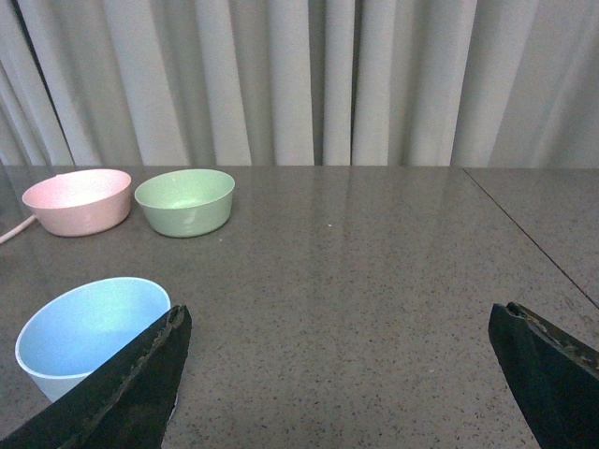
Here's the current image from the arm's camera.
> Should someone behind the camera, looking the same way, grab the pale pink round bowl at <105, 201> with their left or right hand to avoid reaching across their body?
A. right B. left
B.
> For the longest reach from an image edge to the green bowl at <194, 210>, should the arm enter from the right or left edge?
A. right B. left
A.
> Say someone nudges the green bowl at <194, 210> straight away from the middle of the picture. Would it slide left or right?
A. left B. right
A.
